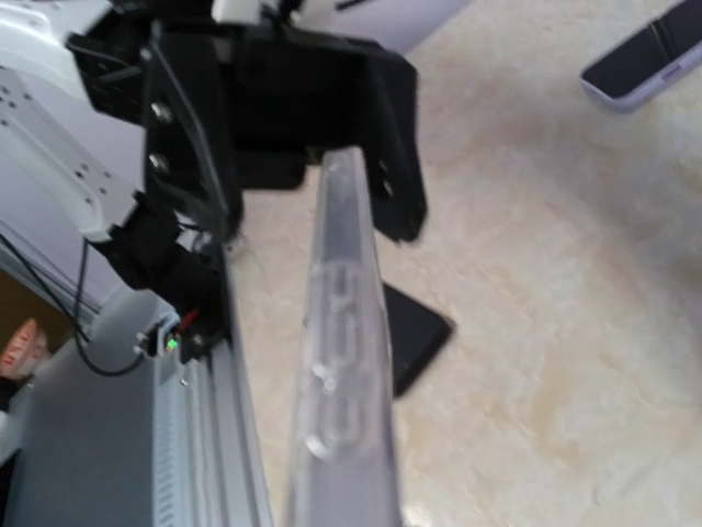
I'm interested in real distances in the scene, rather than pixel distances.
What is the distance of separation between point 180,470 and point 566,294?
36.1 centimetres

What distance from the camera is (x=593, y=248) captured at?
1.165 feet

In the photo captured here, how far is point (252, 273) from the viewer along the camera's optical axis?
62.4 centimetres

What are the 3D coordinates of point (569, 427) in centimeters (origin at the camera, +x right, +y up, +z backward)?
(12.4, -9.1, -29.1)

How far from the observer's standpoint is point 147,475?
19.89 inches

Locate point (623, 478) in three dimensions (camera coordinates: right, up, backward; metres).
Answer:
(0.140, -0.108, -0.255)

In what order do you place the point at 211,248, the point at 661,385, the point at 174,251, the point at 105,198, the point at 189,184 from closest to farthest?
the point at 189,184, the point at 661,385, the point at 105,198, the point at 174,251, the point at 211,248

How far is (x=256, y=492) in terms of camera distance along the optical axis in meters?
0.408

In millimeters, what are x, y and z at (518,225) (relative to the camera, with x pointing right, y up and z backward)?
(130, 29, -413)

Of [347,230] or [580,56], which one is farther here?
[580,56]

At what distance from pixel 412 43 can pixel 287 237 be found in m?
0.358

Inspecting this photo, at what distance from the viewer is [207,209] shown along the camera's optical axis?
0.173 m

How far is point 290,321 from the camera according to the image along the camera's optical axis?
1.712 ft

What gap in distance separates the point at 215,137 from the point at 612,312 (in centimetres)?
25.9

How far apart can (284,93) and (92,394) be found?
62.0 cm

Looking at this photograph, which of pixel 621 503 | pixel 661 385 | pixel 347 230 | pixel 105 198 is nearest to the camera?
pixel 347 230

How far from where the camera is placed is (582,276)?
0.347 metres

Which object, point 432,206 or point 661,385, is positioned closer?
point 661,385

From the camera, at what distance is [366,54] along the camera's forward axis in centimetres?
21.7

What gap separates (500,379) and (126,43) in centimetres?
30.3

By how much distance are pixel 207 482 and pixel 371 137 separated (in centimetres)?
35.0

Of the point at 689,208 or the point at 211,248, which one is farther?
the point at 211,248

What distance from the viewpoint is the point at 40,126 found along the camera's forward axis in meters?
0.470
